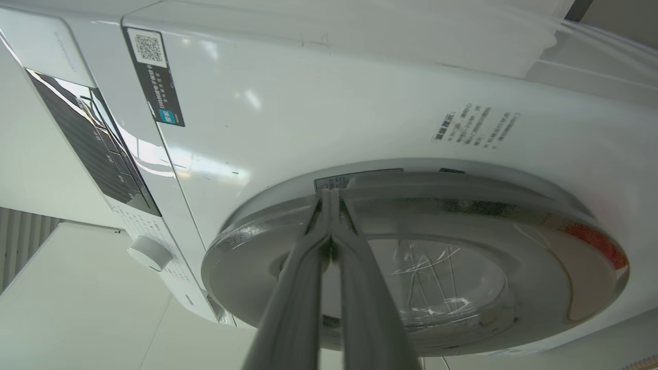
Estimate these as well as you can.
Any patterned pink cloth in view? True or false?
false
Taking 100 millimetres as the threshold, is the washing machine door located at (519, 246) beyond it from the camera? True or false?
true
